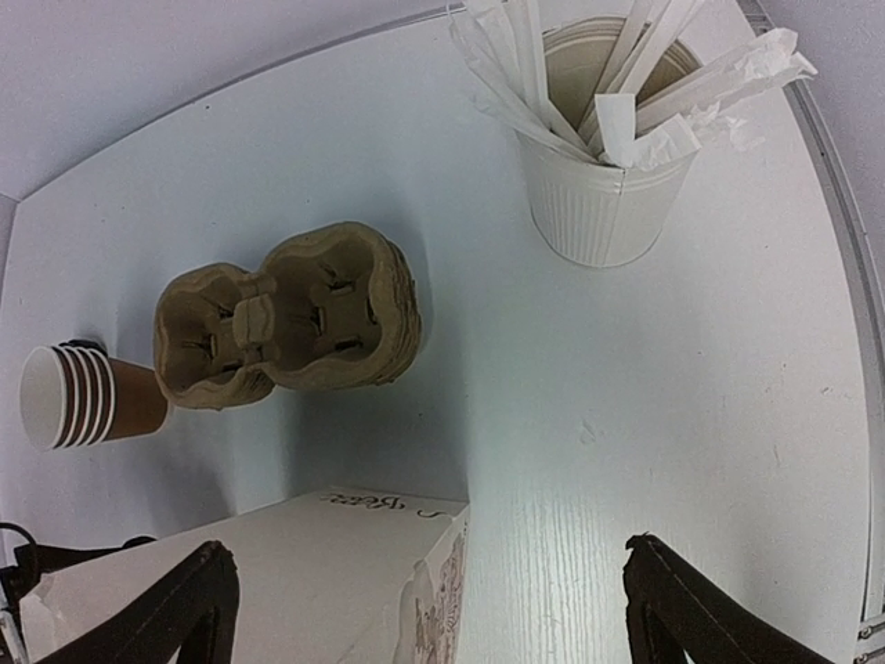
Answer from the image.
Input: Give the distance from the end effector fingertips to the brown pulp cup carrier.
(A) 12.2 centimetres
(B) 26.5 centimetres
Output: (B) 26.5 centimetres
